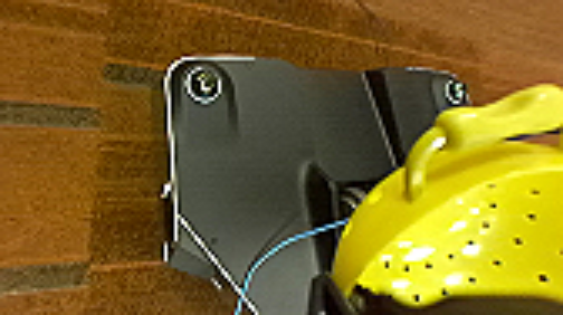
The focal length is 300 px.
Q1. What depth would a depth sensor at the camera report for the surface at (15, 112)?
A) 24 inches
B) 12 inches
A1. A) 24 inches

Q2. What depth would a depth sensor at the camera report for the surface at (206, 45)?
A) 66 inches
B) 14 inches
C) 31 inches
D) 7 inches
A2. C) 31 inches

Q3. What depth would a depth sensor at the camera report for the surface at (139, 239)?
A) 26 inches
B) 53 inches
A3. A) 26 inches

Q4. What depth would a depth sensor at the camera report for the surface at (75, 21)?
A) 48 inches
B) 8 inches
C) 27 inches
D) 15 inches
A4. C) 27 inches

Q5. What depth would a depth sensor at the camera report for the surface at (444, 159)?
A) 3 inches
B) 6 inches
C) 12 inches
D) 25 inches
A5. B) 6 inches

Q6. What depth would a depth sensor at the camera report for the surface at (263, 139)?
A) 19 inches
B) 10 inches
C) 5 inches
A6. A) 19 inches

